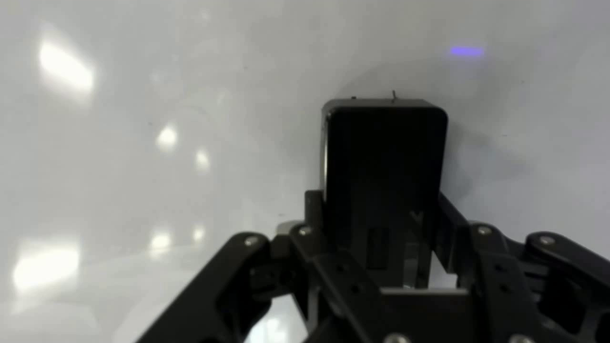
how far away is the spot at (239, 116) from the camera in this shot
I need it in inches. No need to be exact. The spot at (239, 116) sits about 6 inches away.
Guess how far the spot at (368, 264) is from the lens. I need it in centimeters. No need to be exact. About 16 centimeters.
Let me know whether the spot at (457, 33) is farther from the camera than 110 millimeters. yes
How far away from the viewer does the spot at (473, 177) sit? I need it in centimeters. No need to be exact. 18 centimeters or so.
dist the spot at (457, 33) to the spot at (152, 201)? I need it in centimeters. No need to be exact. They're about 16 centimeters apart.
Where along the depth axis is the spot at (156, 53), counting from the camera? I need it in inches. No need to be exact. Roughly 6 inches.
